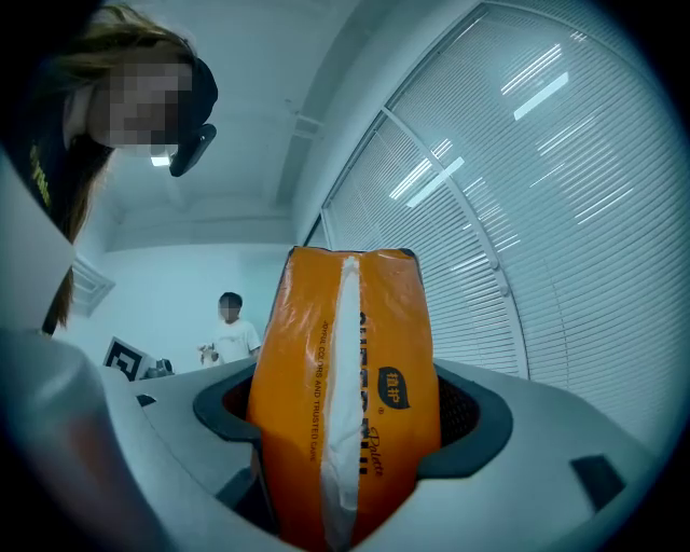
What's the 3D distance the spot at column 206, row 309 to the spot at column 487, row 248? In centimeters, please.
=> about 244.2 cm
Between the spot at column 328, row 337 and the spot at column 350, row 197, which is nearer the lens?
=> the spot at column 328, row 337
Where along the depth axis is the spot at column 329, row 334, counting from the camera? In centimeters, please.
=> about 7.9 cm
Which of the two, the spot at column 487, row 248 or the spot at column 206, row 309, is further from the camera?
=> the spot at column 206, row 309
